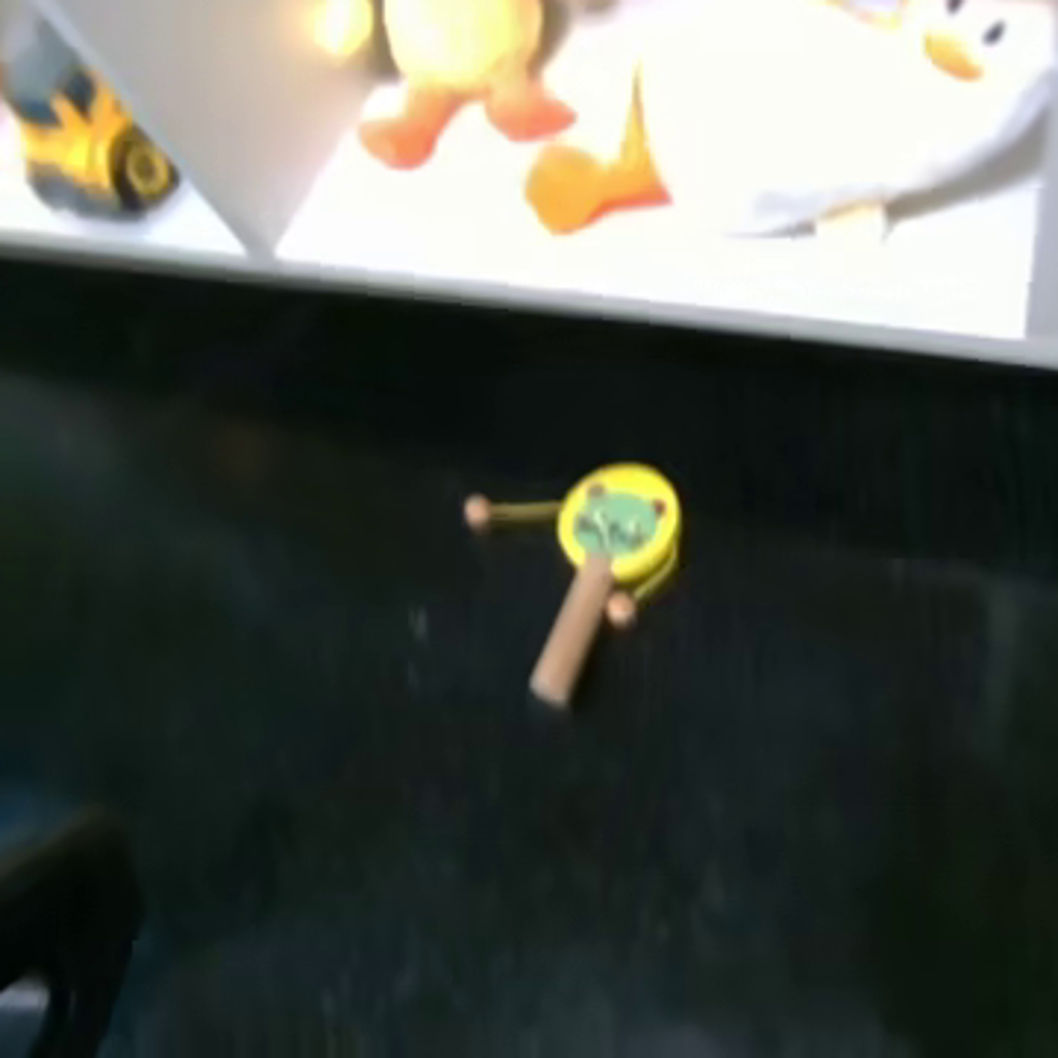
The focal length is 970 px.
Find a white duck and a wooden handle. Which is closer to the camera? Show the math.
White duck: at (815, 107), depth ≈ 27.9 cm
Wooden handle: at (574, 633), depth ≈ 36.8 cm
Comparison: 27.9 < 36.8
Closer to the camera: white duck
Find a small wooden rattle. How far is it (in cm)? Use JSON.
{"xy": [618, 512], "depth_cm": 39.3}
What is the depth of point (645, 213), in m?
0.353
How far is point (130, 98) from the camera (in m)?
0.346
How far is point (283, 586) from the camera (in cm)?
43.9
